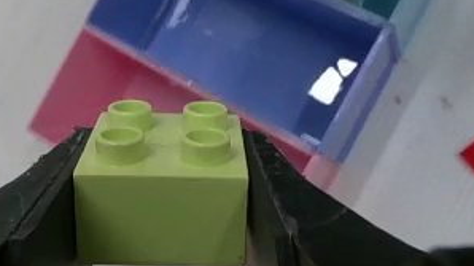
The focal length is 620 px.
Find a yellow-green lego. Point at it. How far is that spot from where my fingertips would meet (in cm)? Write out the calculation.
Where the fingertips would meet: pixel (166, 143), depth ≈ 14.9 cm
Yellow-green lego: pixel (159, 179), depth ≈ 11.2 cm
Forward = object depth − fingertip depth = 11.2 − 14.9 = -3.7 cm
Right of the fingertips ≈ 0.0 cm
Down from the fingertips ≈ 0.2 cm
Straight-line distance = √(forward² + right² + down²) = √((-3.7)² + 0.0² + 0.2²) = 3.7 cm
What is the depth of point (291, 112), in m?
0.393
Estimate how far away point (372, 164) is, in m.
0.372
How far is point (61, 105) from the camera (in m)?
0.396
